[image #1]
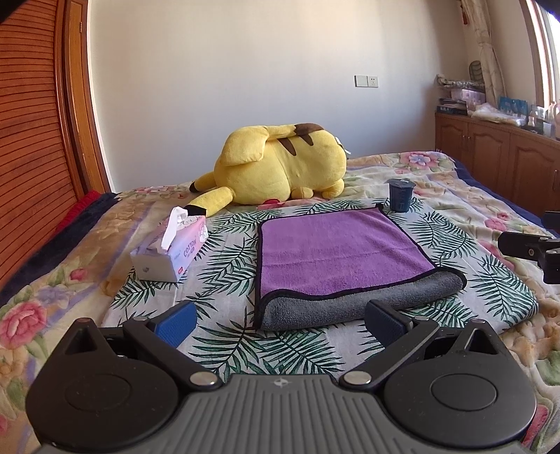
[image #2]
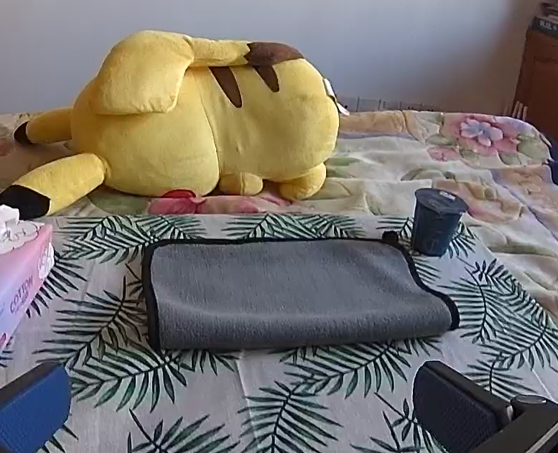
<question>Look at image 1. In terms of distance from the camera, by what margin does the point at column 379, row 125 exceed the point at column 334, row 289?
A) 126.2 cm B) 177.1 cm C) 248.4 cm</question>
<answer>A) 126.2 cm</answer>
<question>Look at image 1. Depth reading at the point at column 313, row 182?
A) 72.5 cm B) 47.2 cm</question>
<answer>A) 72.5 cm</answer>
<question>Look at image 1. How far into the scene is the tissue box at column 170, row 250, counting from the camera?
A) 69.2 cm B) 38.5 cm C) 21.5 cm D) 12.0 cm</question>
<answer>B) 38.5 cm</answer>
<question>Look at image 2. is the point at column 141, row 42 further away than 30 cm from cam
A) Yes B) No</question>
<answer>A) Yes</answer>
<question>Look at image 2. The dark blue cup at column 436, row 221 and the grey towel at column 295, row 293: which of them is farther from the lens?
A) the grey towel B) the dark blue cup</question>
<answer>B) the dark blue cup</answer>
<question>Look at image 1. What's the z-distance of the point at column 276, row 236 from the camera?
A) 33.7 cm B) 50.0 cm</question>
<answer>B) 50.0 cm</answer>
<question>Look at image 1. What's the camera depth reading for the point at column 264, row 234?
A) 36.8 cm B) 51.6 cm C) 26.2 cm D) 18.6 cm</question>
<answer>B) 51.6 cm</answer>
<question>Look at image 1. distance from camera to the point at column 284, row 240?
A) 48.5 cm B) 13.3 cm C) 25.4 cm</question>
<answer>A) 48.5 cm</answer>
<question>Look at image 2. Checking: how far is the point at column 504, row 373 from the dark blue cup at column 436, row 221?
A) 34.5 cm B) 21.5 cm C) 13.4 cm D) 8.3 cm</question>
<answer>B) 21.5 cm</answer>
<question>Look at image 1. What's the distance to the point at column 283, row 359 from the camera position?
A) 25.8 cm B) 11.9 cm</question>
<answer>A) 25.8 cm</answer>
